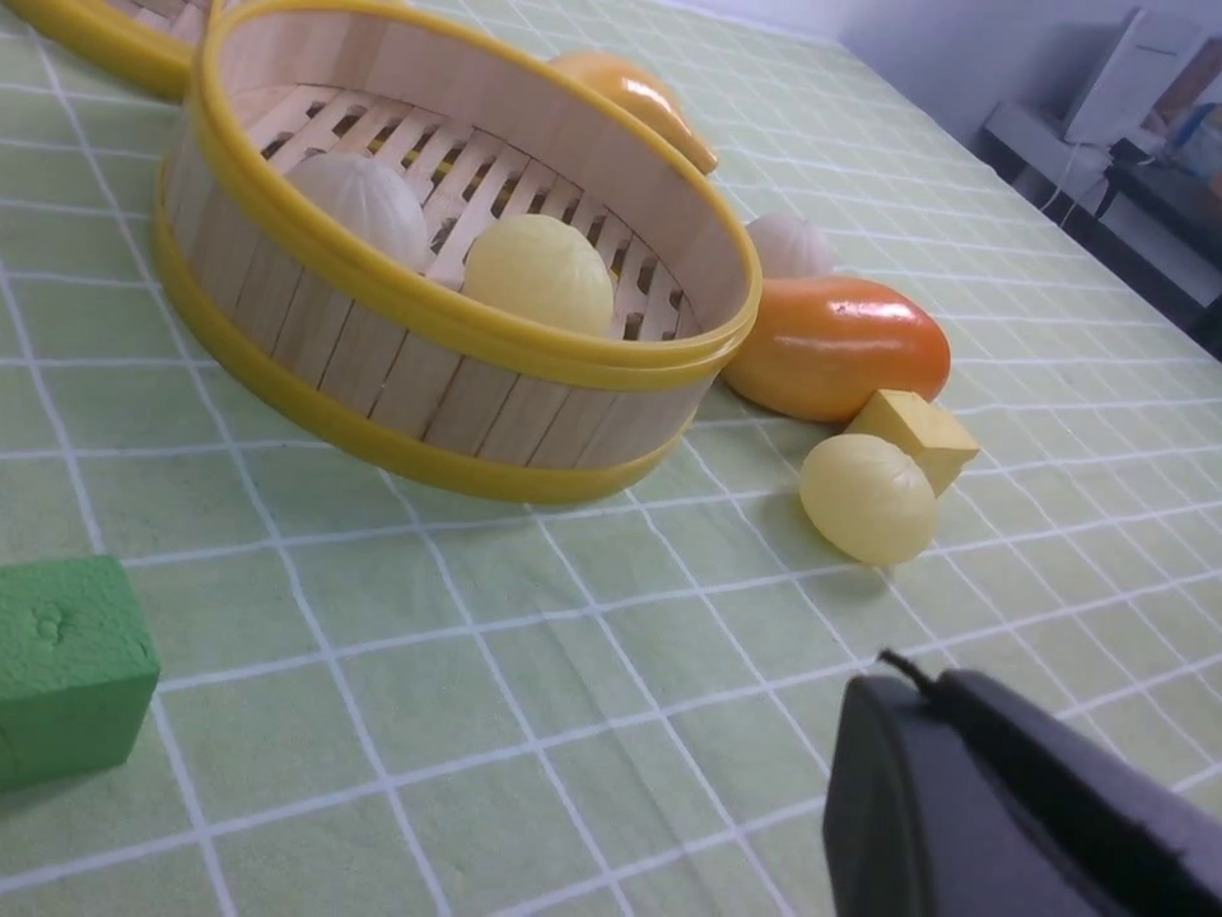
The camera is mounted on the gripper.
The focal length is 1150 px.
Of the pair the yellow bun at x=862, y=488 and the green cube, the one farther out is the yellow bun.
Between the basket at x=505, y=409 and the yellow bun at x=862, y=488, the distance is 15 cm.
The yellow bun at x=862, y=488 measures 5 cm across.
